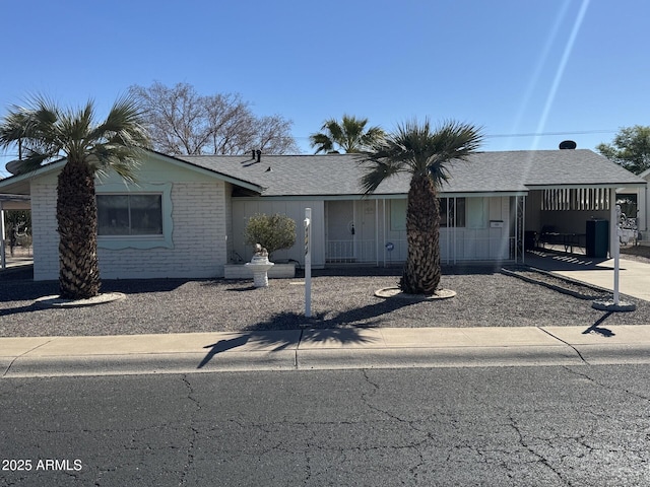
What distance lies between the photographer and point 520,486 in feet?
11.4

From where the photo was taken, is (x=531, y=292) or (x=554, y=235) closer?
(x=531, y=292)

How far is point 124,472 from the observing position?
12.3ft

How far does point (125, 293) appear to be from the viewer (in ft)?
38.8

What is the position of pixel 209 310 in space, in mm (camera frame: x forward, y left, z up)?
(9523, 2091, -1225)

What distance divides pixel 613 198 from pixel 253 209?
39.5 feet

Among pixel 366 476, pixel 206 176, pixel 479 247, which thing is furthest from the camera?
pixel 479 247

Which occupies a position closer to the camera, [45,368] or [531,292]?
[45,368]

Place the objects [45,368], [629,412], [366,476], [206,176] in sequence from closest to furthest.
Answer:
[366,476], [629,412], [45,368], [206,176]

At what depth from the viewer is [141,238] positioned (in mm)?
14531

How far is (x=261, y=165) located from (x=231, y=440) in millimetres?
15852

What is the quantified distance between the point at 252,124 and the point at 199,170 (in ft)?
89.4

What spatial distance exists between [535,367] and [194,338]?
452 centimetres

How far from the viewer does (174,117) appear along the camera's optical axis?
38031mm

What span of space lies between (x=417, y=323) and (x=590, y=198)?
17.2m

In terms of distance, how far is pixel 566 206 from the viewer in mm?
23312

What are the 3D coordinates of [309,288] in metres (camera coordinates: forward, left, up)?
(8.71, 0.26, -0.75)

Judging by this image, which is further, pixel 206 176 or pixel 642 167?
pixel 642 167

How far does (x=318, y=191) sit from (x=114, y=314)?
27.7 ft

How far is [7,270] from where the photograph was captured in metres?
17.5

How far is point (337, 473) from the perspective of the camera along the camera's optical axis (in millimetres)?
3691

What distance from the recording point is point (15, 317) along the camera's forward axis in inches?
362

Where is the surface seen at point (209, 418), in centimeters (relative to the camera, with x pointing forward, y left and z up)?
(473, 104, -158)
